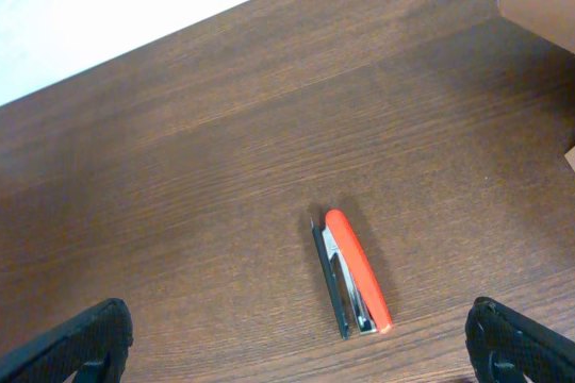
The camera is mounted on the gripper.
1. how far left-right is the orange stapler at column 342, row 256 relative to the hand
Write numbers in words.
Right: three centimetres.
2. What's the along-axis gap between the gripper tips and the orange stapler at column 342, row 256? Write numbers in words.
Sixteen centimetres.
